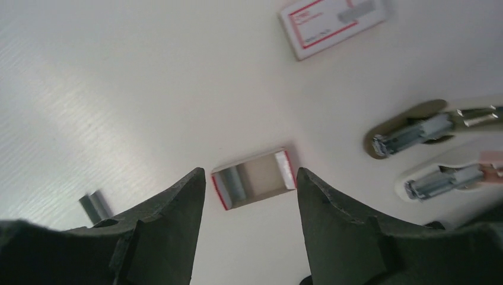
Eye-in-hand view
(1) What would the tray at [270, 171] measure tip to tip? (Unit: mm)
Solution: approx. 68 millimetres
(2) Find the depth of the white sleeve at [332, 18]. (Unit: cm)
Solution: approx. 18.1 centimetres
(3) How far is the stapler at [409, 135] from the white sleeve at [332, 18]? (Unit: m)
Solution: approx. 0.110 metres
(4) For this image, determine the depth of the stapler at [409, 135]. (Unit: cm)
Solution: approx. 20.2 centimetres
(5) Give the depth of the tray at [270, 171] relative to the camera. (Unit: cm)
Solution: approx. 22.7 centimetres
